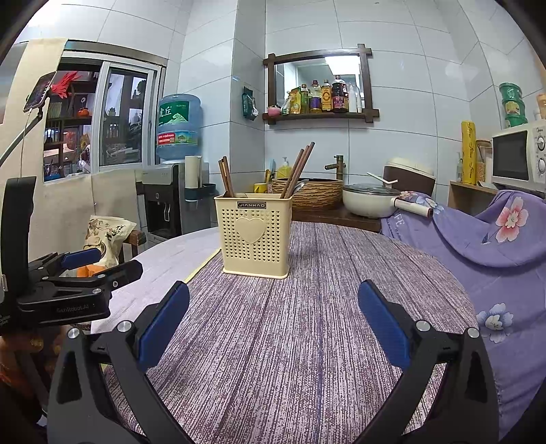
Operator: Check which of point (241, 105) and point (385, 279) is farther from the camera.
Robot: Point (241, 105)
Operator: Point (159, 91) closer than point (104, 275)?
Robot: No
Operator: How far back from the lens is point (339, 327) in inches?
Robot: 10.0 in
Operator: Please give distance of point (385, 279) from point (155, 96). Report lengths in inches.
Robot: 60.8 in
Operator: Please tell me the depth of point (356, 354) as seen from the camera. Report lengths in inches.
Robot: 7.9 in
